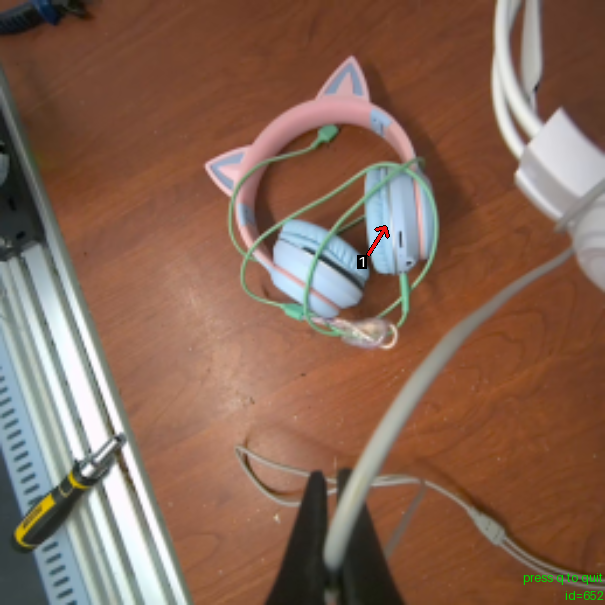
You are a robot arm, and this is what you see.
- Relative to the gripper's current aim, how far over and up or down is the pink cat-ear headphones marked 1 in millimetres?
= right: 45; up: 14
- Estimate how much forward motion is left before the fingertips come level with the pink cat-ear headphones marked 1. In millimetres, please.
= 189
